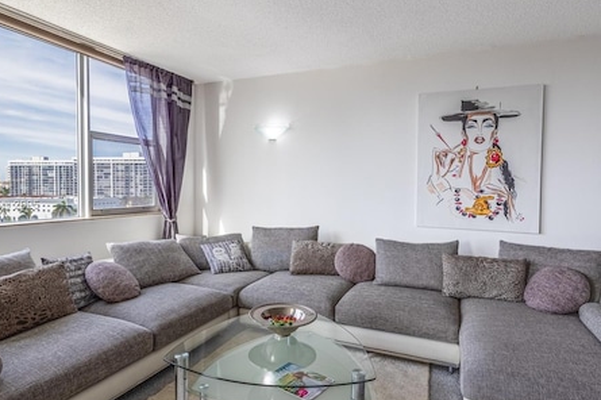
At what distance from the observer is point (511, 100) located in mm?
2908

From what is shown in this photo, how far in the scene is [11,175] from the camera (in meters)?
2.64

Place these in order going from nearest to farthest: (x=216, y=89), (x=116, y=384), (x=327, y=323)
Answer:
(x=116, y=384)
(x=327, y=323)
(x=216, y=89)

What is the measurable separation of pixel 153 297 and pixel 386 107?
2494 millimetres

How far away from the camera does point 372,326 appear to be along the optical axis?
8.11 ft

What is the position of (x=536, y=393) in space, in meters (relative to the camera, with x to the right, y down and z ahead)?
(1.04, 0.86, 1.59)

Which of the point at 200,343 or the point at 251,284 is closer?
the point at 200,343

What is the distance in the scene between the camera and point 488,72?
9.79 ft

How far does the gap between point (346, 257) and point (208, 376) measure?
168cm

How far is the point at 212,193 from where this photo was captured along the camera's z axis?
13.4ft

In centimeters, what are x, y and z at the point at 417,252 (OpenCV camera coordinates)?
(94, 42, 291)

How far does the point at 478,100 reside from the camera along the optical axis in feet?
9.85

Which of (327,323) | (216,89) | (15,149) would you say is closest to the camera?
(327,323)

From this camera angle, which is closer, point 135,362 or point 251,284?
point 135,362

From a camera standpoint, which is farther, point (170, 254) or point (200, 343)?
point (170, 254)

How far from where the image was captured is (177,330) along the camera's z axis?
2.28m

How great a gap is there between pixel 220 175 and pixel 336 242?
1.50 metres

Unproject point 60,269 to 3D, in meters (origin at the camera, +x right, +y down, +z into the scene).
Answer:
(-1.47, 0.43, 2.20)

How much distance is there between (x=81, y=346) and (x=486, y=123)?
10.4ft

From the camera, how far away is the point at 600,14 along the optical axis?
2.37 m

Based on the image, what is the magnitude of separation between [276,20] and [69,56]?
1799 millimetres

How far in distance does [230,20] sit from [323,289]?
6.71 ft

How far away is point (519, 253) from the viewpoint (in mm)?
2676
